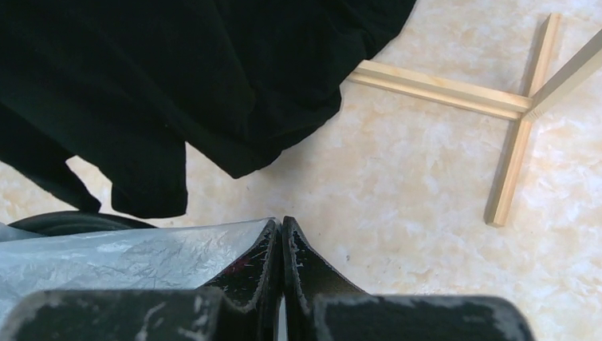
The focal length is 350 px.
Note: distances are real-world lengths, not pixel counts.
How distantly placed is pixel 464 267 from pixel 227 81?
32.6cm

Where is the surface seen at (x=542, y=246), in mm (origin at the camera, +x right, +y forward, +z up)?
(269, 386, -85)

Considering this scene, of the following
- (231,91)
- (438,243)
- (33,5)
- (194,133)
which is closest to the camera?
(33,5)

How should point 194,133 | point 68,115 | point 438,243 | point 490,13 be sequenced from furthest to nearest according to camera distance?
point 490,13, point 438,243, point 194,133, point 68,115

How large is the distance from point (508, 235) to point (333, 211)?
7.90 inches

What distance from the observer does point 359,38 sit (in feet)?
1.44

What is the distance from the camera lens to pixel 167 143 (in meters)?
0.23

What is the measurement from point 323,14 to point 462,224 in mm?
313

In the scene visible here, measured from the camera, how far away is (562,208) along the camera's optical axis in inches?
15.45

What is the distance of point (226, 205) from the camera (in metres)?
0.46

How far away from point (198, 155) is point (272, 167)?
0.11 metres

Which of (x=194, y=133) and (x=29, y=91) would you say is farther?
(x=194, y=133)

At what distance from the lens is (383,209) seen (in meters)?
0.42

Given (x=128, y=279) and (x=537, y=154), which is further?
(x=537, y=154)

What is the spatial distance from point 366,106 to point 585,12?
0.983 ft

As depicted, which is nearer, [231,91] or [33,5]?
[33,5]

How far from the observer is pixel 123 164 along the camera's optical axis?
7.58 inches

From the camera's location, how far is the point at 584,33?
44.1 centimetres

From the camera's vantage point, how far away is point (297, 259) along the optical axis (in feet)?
0.32

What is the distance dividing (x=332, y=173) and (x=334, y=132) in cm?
5.6

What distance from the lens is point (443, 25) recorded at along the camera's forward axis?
47.6 centimetres

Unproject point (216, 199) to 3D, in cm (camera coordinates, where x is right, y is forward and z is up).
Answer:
(-11.5, 46.4, -3.9)

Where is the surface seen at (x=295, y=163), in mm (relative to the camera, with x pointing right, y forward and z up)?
(-8, 459, 9)
